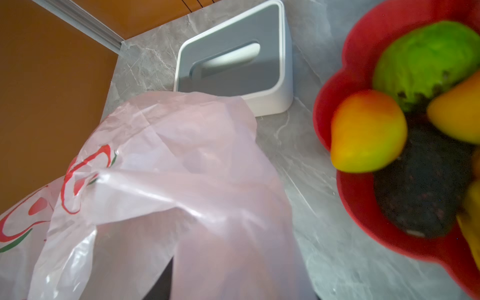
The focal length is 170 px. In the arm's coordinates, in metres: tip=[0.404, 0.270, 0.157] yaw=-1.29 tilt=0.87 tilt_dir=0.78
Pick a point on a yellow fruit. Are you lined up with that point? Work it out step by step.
Yellow fruit: at (369, 123)
Where the gripper would land, going straight down: (287, 215)
Error right in the image ≈ 0.083 m
Error up in the image ≈ 0.071 m
Image right, in the arm's axes = (cos(yaw), sin(yaw)) = (cos(-1.29), sin(-1.29)) = (0.277, -0.961)
Image up, in the arm's axes = (-sin(yaw), cos(yaw)) = (0.961, 0.277)
Move = error right × image right + error up × image up = 0.083 × (0.277, -0.961) + 0.071 × (0.961, 0.277) = (0.091, -0.060) m
Target = tip + move = (0.404, 0.270) + (0.091, -0.060) = (0.495, 0.210) m
Distance to move = √(0.091² + (-0.060)²) = 0.109 m
Lined up (within 0.02 m)? 0.109 ≥ 0.02, so no
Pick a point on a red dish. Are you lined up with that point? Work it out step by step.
Red dish: at (399, 16)
Where the gripper would land, going straight down: (287, 215)
Error right in the image ≈ 0.130 m
Error up in the image ≈ 0.176 m
Image right, in the arm's axes = (cos(yaw), sin(yaw)) = (cos(-1.29), sin(-1.29)) = (0.277, -0.961)
Image up, in the arm's axes = (-sin(yaw), cos(yaw)) = (0.961, 0.277)
Move = error right × image right + error up × image up = 0.130 × (0.277, -0.961) + 0.176 × (0.961, 0.277) = (0.205, -0.076) m
Target = tip + move = (0.404, 0.270) + (0.205, -0.076) = (0.609, 0.194) m
Distance to move = √(0.205² + (-0.076)²) = 0.219 m
Lined up (within 0.02 m)? 0.219 ≥ 0.02, so no
